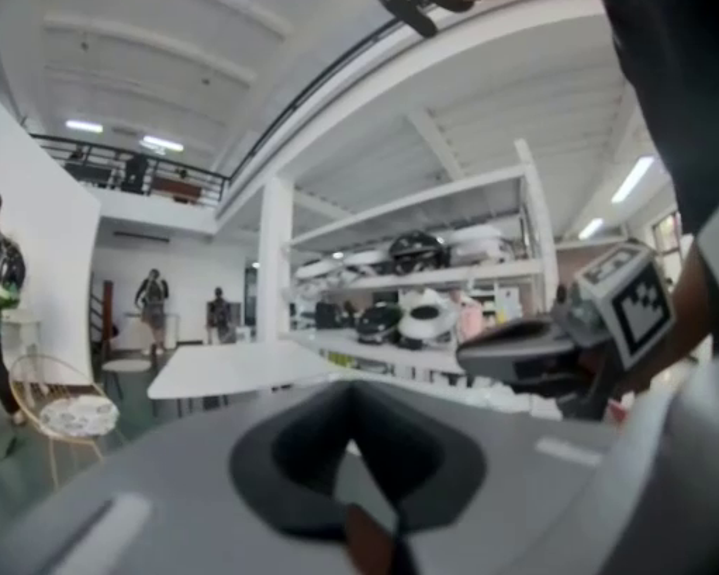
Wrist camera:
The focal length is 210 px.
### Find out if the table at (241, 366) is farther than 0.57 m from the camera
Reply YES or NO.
YES.

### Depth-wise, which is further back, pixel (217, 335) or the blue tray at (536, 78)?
I don't see a blue tray.

